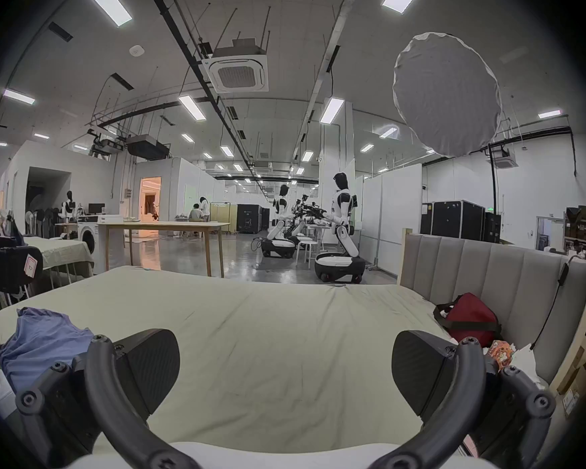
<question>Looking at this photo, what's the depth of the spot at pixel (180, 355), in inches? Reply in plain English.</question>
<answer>The spot at pixel (180, 355) is at a depth of 15.0 inches.</answer>
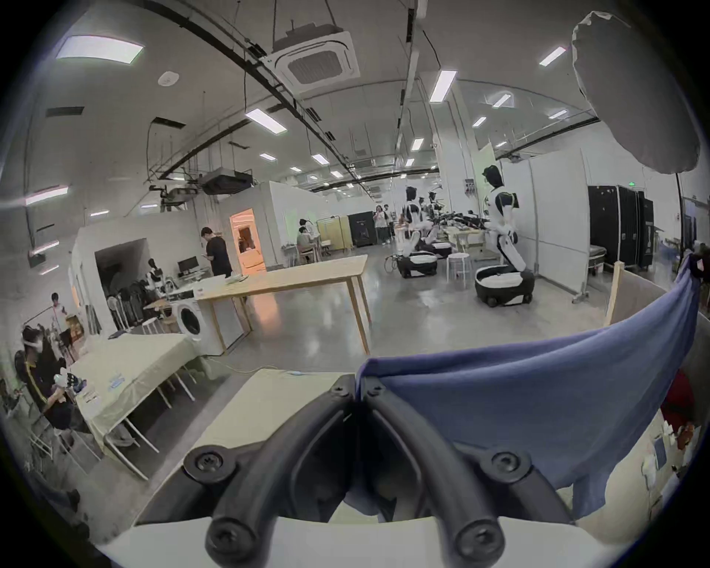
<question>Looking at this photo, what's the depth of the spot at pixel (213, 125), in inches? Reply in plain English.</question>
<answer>The spot at pixel (213, 125) is at a depth of 119.5 inches.</answer>
